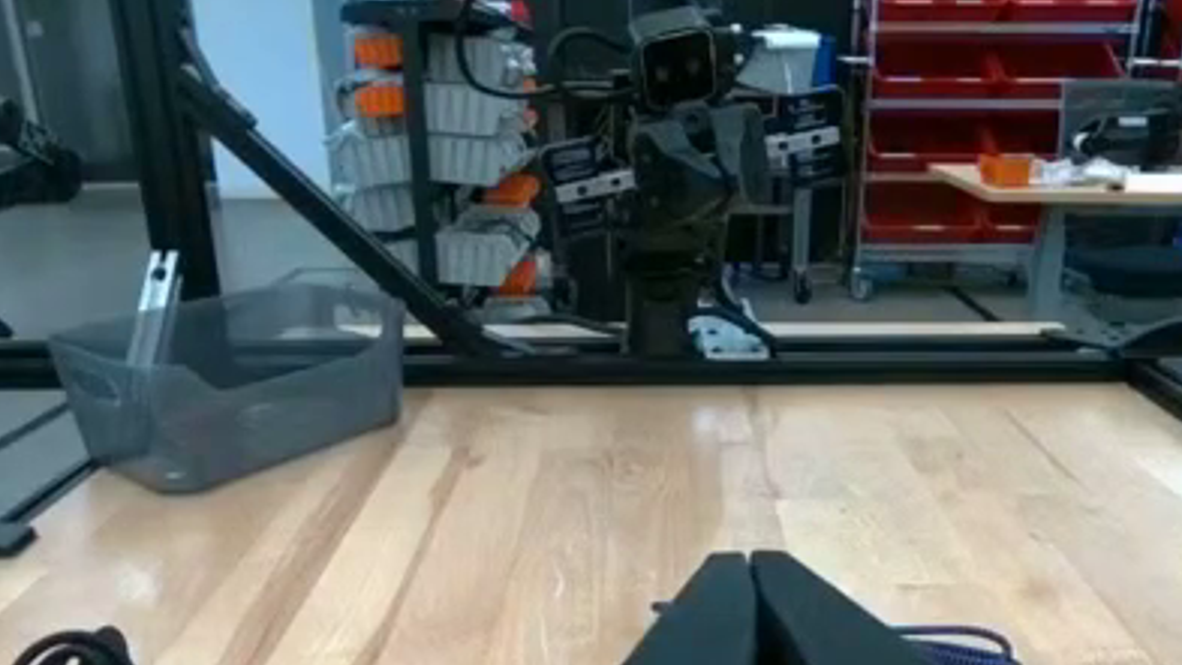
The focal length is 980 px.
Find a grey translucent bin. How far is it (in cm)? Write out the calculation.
Location: (278, 401)
Endpoints: (81, 423), (402, 345)
Size in the image = √((402 − 81)² + (423 − 345)²) = 330 px
True size ≈ 19.9 cm
Distance from the camera = focal length × true size / size in the image = 980 × 19.9 / 330 = 59.1 cm
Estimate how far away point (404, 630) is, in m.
0.430
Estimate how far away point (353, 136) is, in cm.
254.5
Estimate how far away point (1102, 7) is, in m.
3.856
